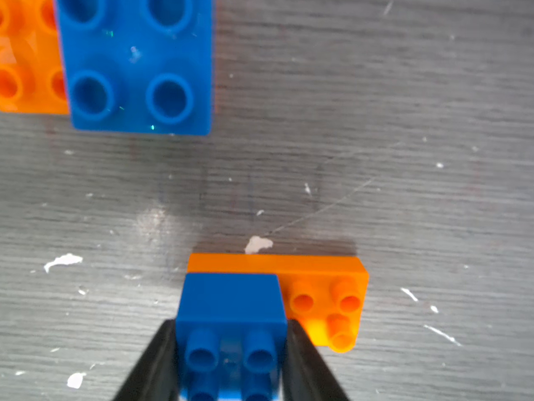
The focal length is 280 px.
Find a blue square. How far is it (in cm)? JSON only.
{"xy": [131, 8], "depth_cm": 5.5}
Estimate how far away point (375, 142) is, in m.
0.09
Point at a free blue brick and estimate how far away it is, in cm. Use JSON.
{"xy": [232, 320], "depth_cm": 8.3}
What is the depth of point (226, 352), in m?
0.09
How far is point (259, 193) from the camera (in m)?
0.10
